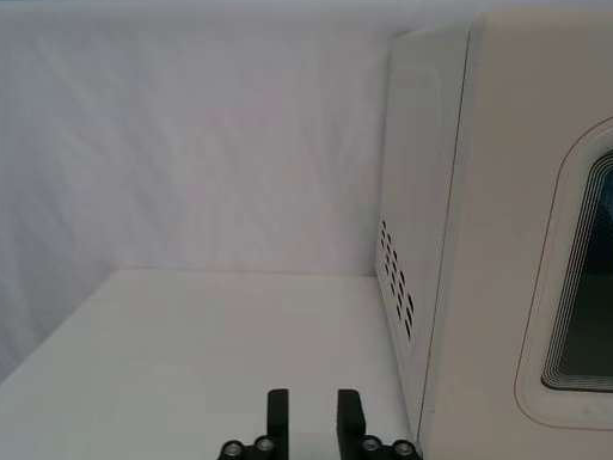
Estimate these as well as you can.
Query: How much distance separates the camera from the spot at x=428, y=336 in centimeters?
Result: Its depth is about 24.3 centimetres.
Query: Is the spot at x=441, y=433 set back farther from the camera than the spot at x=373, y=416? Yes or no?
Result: no
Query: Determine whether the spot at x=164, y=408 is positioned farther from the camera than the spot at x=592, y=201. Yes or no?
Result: yes
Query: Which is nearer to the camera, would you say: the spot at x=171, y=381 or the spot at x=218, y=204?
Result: Going with the spot at x=171, y=381.
